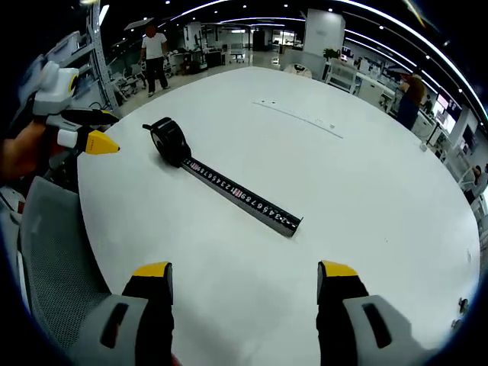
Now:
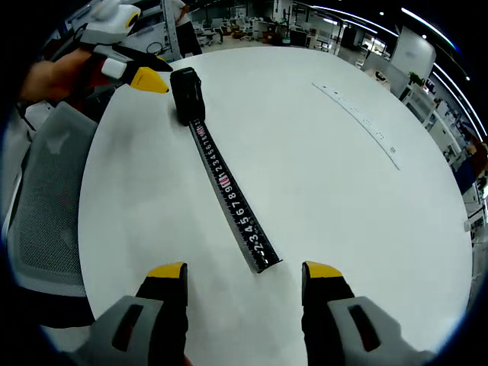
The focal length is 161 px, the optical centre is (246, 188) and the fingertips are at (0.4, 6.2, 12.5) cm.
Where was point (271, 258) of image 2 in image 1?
[294, 222]
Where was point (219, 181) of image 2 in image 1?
[234, 194]
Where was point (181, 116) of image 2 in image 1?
[172, 160]
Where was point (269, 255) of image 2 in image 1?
[292, 221]
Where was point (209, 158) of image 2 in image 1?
[216, 183]
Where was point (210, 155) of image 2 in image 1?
[215, 180]
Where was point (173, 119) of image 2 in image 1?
[162, 165]
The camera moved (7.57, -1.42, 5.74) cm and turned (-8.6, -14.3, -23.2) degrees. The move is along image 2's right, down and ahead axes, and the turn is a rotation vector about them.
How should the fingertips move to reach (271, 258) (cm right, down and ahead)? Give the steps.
In image 1: (294, 222)
Lens distortion: small
Corrected for the turn = (294, 222) rotated by (8.6, 14.3, 23.2) degrees = (324, 226)
Shift in x = 324 - 271 = 53 px
Pixels from centre = 324 - 246 = 78 px
Depth = (focal length · move right - pixels from centre · move ahead) / shift = (161 · 7.57 - 78 · 5.74) / 53 = (1218.77 - 447.72) / 53 = 771.05 / 53 = 14.5 cm
Right of the camera ≈ 2.4 cm
Down from the camera ≈ 6.8 cm
From the fingertips = (right, down, depth) - fingertips = (2.4, 6.8, 14.5) - (0.4, 6.2, 12.5) = (2.0, 0.6, 2.0) cm
If I closed now, would that point be between the fingertips? no
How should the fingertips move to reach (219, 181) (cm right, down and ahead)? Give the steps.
In image 1: (234, 194)
Lens distortion: small
Corrected for the turn = (234, 194) rotated by (8.6, 14.3, 23.2) degrees = (277, 173)
Shift in x = 277 - 219 = 58 px
Pixels from centre = 277 - 246 = 31 px
Depth = (focal length · move right - pixels from centre · move ahead) / shift = (161 · 7.57 - 31 · 5.74) / 58 = (1218.77 - 177.94) / 58 = 1040.83 / 58 = 17.9 cm
Right of the camera = (x - centre x) · depth / focal length = (219 - 246) · 17.9 / 161 = -3.0 cm
Down from the camera = (y - centre y) · depth / focal length = (181 - 188) · 17.9 / 161 = -0.8 cm
From the fingertips = (right, down, depth) - fingertips = (-3.0, -0.8, 17.9) - (0.4, 6.2, 12.5) = (-3.4, -7.0, 5.4) cm
If I closed now, would that point be between the fingertips? no
